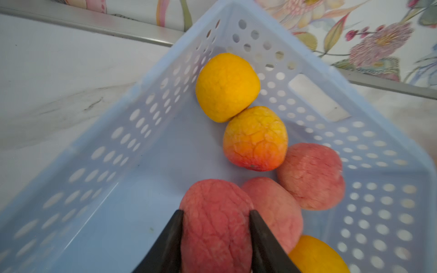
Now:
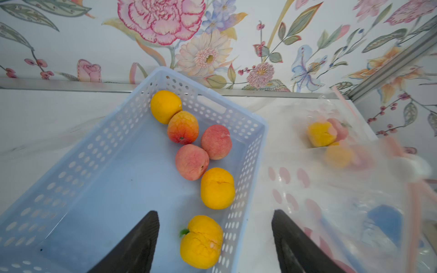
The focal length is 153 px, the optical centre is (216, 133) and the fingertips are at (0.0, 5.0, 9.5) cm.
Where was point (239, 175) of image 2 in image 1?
[340, 243]
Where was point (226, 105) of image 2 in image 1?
[354, 110]
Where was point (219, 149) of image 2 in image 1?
[325, 203]
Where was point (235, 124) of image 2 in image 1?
[346, 145]
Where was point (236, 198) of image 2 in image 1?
out of view
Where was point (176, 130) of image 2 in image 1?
[250, 154]
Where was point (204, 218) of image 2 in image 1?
out of view
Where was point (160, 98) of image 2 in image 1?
[223, 72]
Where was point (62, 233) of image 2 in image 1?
out of view
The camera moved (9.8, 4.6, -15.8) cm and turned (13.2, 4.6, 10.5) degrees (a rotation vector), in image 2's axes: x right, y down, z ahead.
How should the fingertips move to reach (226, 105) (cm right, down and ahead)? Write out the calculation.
Same point in image 1: (354, 110)
Lens distortion: small
Corrected for the turn = (354, 110) rotated by (-13.2, -4.6, -10.5) degrees = (328, 124)
Parallax in x = 328 - 226 = 102 px
Pixels from centre = 328 - 216 = 112 px
Depth = (focal length * move right - pixels from centre * move ahead) / parallax = (153 * 9.8 - 112 * (-15.8)) / 102 = (1499.4 - (-1769.6)) / 102 = 3269 / 102 = 32.0 cm
Right of the camera: about 2.0 cm
Down from the camera: about -5.4 cm
Offset = (right, down, depth) - fingertips = (2.0, -5.4, 32.0) - (0.0, 5.0, 9.5) = (2.0, -10.4, 22.5) cm
Would the fingertips close on that exact spot? no
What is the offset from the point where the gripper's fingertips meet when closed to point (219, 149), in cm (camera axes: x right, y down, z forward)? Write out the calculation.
Same point in image 1: (325, 203)
Lens distortion: small
Corrected for the turn = (325, 203) rotated by (-13.2, -4.6, -10.5) degrees = (334, 222)
Parallax in x = 334 - 219 = 115 px
Pixels from centre = 334 - 216 = 118 px
Depth = (focal length * move right - pixels from centre * move ahead) / parallax = (153 * 9.8 - 118 * (-15.8)) / 115 = (1499.4 - (-1864.4)) / 115 = 3363.8 / 115 = 29.3 cm
Right of the camera: about 0.5 cm
Down from the camera: about 2.9 cm
Offset = (right, down, depth) - fingertips = (0.5, 2.9, 29.3) - (0.0, 5.0, 9.5) = (0.5, -2.1, 19.8) cm
Would the fingertips close on that exact spot? no
